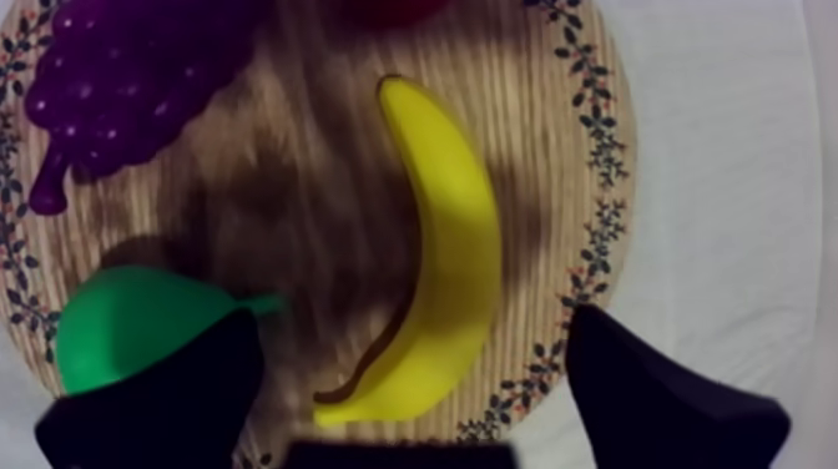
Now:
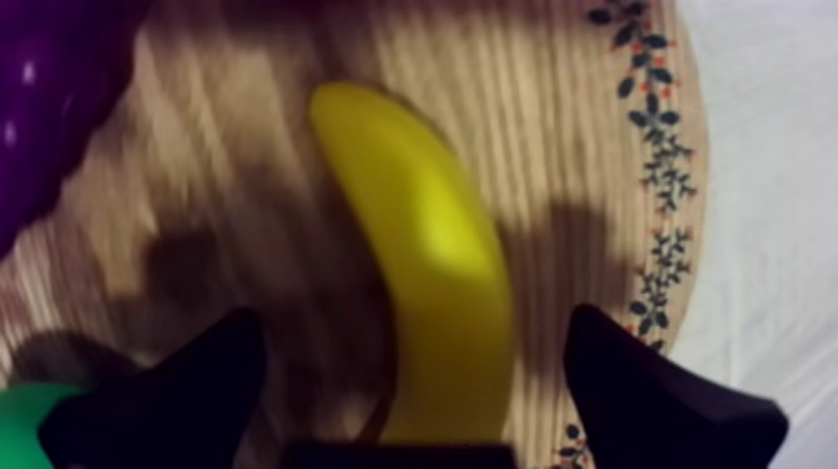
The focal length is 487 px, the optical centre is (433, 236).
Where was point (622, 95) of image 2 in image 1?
[576, 105]
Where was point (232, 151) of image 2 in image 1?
[319, 116]
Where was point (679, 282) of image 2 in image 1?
[617, 239]
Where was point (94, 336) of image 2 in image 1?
[185, 241]
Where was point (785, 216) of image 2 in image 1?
[707, 210]
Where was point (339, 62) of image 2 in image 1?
[394, 68]
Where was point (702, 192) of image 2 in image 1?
[633, 175]
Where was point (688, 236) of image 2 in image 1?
[623, 206]
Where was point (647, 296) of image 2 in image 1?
[593, 248]
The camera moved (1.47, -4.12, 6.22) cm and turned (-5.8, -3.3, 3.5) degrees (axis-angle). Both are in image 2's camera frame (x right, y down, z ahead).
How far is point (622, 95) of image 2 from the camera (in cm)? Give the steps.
In image 1: (576, 105)
Lens distortion: too large to triangulate
Depth ~ 13.0 cm
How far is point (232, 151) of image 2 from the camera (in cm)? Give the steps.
In image 1: (319, 116)
Lens distortion: too large to triangulate
Depth ~ 11.8 cm
